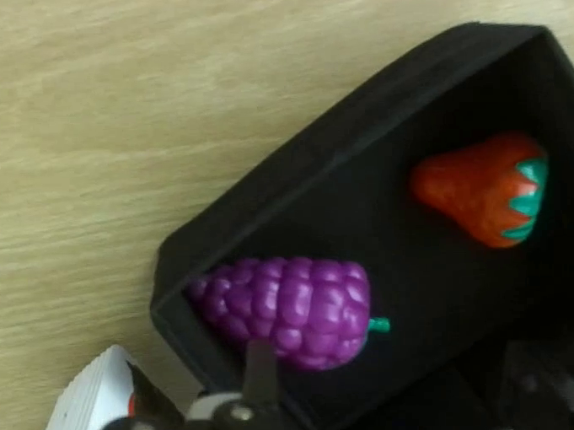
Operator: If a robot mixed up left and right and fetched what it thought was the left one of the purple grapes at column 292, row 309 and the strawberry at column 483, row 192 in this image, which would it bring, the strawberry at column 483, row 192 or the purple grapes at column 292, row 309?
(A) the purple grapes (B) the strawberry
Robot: B
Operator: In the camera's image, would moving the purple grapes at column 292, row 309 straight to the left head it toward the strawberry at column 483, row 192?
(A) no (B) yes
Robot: A
